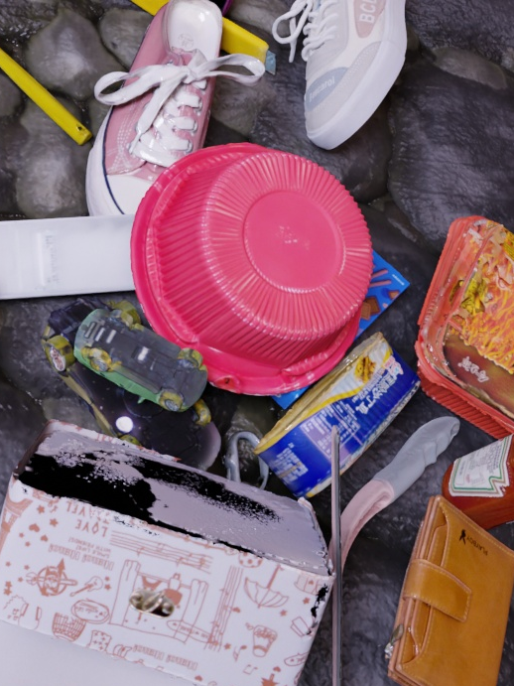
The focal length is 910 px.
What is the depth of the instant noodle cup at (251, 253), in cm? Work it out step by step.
Opposite edges: (251, 143), (251, 394)
Real size ≈ 17.8 cm
Size in the image = 394 − 143 = 251 px
Depth = focal length × real size / size in the image = 910 × 17.8 / 251 = 64.5 cm
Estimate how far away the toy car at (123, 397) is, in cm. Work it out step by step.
Opposite edges: (65, 304), (207, 469)
Real size ≈ 15.1 cm
Size in the image = √((207 − 65)² + (469 − 304)²) = 218 px
Depth = focal length × real size / size in the image = 910 × 15.1 / 218 = 63.0 cm
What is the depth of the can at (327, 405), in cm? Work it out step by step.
Opposite edges: (277, 476), (403, 361)
Real size ≈ 12.4 cm
Size in the image = √((403 − 277)² + (476 − 361)²) = 171 px
Depth = focal length × real size / size in the image = 910 × 12.4 / 171 = 66.0 cm
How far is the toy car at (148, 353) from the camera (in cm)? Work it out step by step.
Opposite edges: (79, 326), (203, 393)
Real size ≈ 9.3 cm
Size in the image = √((203 − 79)² + (393 − 326)²) = 141 px
Depth = focal length × real size / size in the image = 910 × 9.3 / 141 = 60.0 cm
